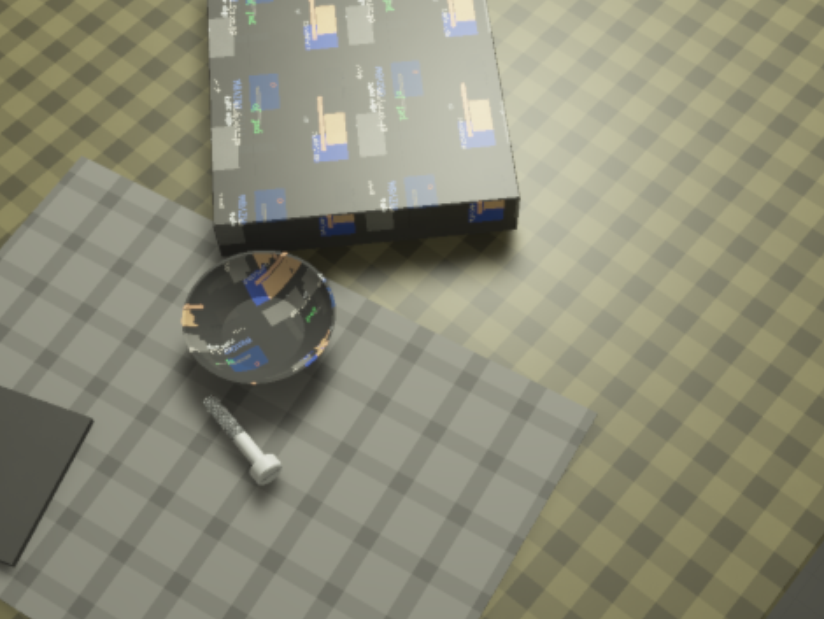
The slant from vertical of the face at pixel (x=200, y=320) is 43 degrees.
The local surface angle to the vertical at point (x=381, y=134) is 90 degrees.
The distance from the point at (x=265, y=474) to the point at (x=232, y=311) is 10.2 centimeters.
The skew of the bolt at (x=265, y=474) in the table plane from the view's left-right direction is 51 degrees.
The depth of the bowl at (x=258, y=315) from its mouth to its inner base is 1.8 centimeters.
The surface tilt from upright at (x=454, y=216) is 0 degrees.
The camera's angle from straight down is 31 degrees.
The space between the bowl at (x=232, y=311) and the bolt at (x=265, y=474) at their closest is 1.1 centimeters.
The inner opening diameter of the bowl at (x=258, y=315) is 7.7 centimeters.
